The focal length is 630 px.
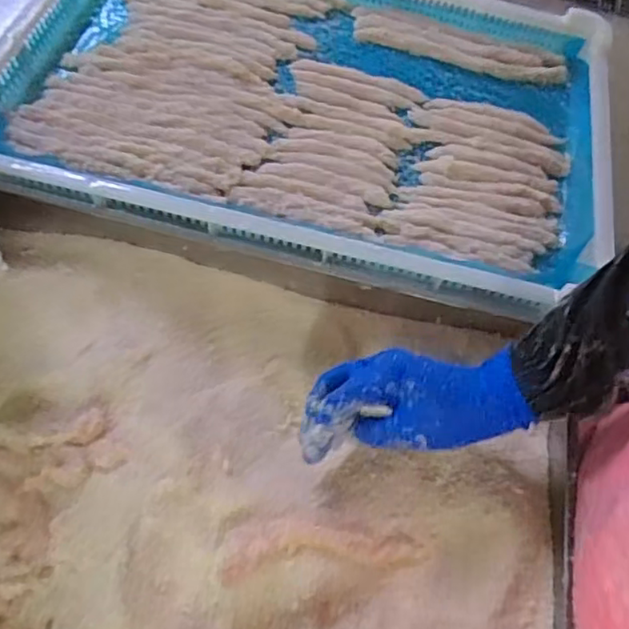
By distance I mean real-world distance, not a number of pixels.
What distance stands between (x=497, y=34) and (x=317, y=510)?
0.557m

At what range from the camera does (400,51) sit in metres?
0.675

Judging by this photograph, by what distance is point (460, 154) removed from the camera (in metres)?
0.607

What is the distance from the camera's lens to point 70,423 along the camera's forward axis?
488 millimetres

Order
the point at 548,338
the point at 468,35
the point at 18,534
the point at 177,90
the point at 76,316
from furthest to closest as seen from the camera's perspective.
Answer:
the point at 468,35 > the point at 177,90 > the point at 76,316 > the point at 18,534 > the point at 548,338

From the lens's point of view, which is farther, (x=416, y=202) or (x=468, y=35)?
(x=468, y=35)

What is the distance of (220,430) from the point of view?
50.8 cm

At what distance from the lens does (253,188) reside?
569mm

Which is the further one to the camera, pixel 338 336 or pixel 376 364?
pixel 338 336

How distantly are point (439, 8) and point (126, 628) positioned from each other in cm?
66.8

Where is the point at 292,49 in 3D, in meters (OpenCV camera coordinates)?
(-0.024, -0.286, 0.658)

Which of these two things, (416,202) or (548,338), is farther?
(416,202)

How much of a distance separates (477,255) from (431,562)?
0.829 feet

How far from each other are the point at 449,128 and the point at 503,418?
324 mm

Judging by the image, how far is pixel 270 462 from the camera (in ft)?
1.674

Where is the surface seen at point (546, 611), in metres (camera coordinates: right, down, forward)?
(0.161, 0.205, 0.443)

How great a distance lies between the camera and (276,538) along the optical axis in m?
0.446

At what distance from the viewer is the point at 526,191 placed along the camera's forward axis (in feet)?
1.933

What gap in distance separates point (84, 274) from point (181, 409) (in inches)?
5.80

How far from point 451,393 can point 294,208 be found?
0.737ft

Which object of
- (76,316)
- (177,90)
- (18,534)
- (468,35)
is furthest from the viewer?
(468,35)

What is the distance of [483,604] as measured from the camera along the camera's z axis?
44.1 centimetres

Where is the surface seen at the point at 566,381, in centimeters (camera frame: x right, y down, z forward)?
(16.7, 4.4, 40.9)
